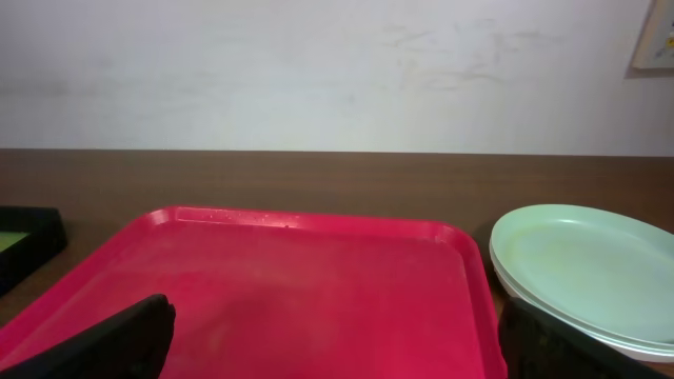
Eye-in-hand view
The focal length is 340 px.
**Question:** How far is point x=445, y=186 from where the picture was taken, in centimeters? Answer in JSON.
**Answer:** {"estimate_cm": 50.2}

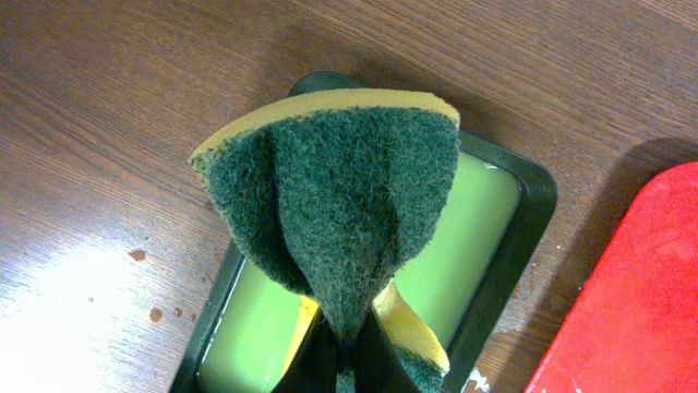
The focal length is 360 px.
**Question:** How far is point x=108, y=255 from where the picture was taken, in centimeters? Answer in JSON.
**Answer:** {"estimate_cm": 28.2}

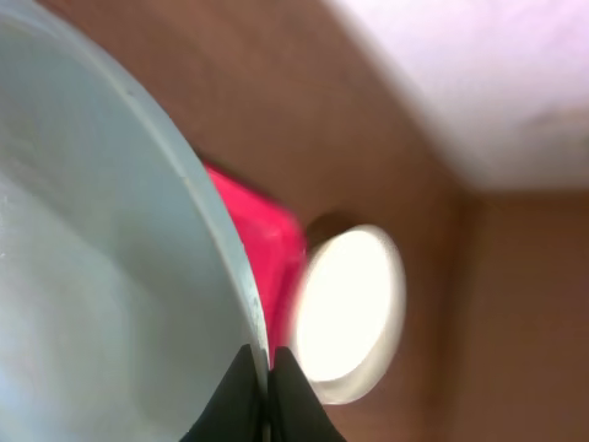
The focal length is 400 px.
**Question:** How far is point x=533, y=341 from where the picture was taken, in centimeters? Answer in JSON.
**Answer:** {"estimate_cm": 63.2}

